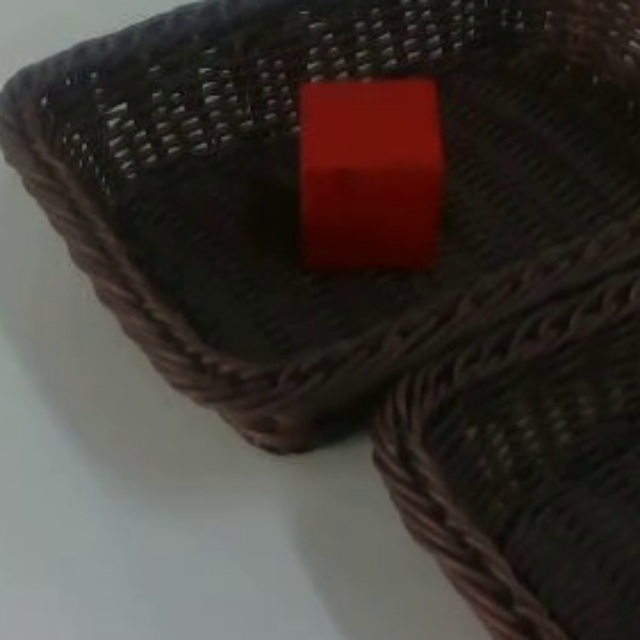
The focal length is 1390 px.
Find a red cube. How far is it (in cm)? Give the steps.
Location: (370, 135)
Edges: (372, 83), (372, 267)
Apparent size = 267 − 83 = 184 px
True size ≈ 6.6 cm
Distance from the camera = focal length × true size ÷ apparent size = 1390 × 6.6 ÷ 184 = 49.9 cm
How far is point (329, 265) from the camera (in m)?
0.517
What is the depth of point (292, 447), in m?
0.475
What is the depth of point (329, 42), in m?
0.564
